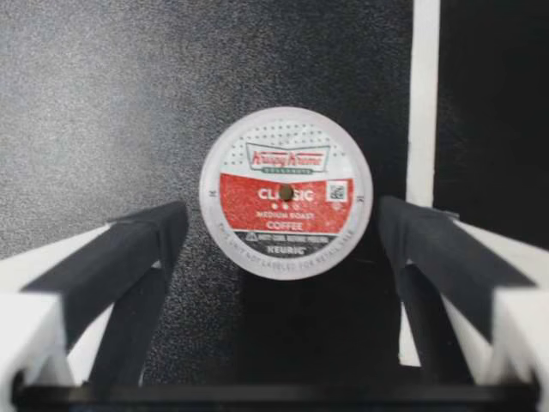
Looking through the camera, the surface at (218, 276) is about 20 centimeters away.
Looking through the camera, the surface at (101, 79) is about 20 centimeters away.
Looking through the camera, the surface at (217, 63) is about 20 centimeters away.
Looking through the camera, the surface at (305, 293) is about 19 centimeters away.
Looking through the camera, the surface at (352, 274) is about 19 centimeters away.
